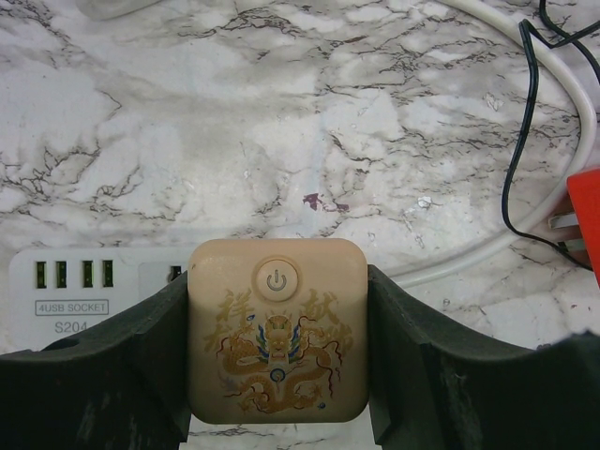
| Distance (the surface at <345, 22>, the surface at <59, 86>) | 16 cm |
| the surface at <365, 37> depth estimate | 20 cm |
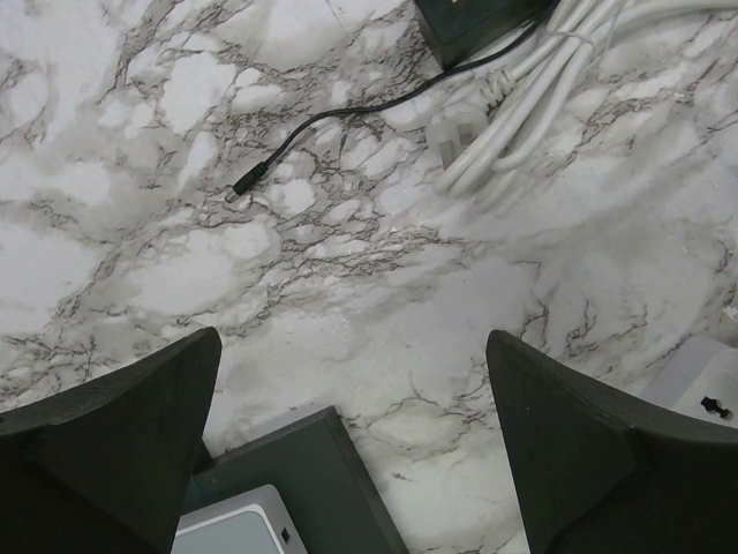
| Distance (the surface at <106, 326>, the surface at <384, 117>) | 24 cm |
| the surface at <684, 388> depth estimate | 23 cm |
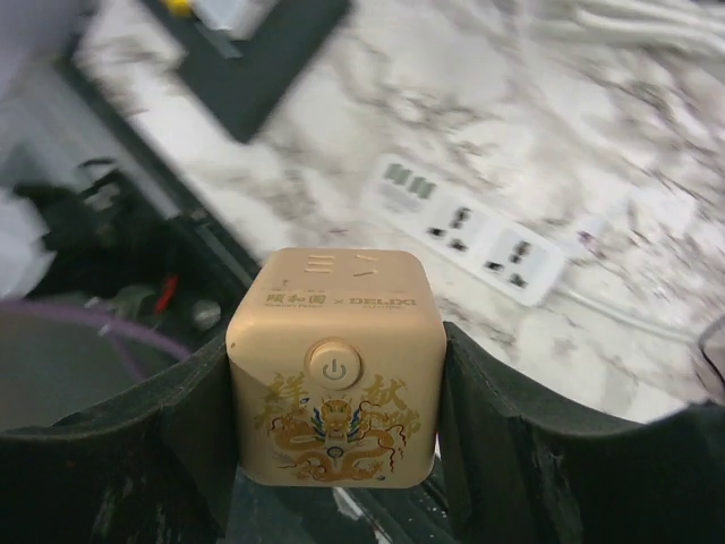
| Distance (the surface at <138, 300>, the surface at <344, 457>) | 42 cm |
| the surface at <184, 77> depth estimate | 41 cm |
